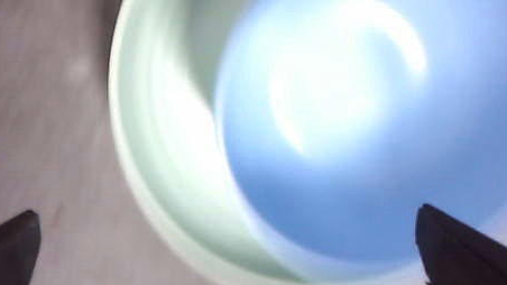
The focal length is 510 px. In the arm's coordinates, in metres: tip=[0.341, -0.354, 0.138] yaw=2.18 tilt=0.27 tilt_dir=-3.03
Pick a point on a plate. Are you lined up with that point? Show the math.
Plate: pixel (167, 44)
Spot straight below the gripper: (202, 137)
Gap right in the picture ≈ -0.015 m
Gap up in the picture ≈ 0.042 m
Picture right, in the arm's axes = (cos(yaw), sin(yaw)) = (cos(2.18), sin(2.18)) = (-0.572, 0.820)
Picture up, in the arm's axes = (-sin(yaw), cos(yaw)) = (-0.820, -0.572)
Move = gap right × picture right + gap up × picture up = -0.015 × (-0.572, 0.820) + 0.042 × (-0.820, -0.572) = (-0.026, -0.036) m
New position = tip + move = (0.341, -0.354) + (-0.026, -0.036) = (0.315, -0.390) m
Length of the move = √((-0.026)² + (-0.036)²) = 0.044 m
Lined up (within 0.02 m)? 0.044 ≥ 0.02, so no
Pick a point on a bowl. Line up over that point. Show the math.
Bowl: pixel (390, 100)
Spot straight below the gripper: (202, 137)
Gap right in the picture ≈ 0.086 m
Gap up in the picture ≈ 0.015 m
Picture right, in the arm's axes = (cos(yaw), sin(yaw)) = (cos(2.18), sin(2.18)) = (-0.572, 0.820)
Picture up, in the arm's axes = (-sin(yaw), cos(yaw)) = (-0.820, -0.572)
Move = gap right × picture right + gap up × picture up = 0.086 × (-0.572, 0.820) + 0.015 × (-0.820, -0.572) = (-0.061, 0.062) m
New position = tip + move = (0.341, -0.354) + (-0.061, 0.062) = (0.280, -0.292) m
Length of the move = √((-0.061)² + 0.062²) = 0.087 m
Lined up already (within 0.02 m)? 0.087 ≥ 0.02, so no
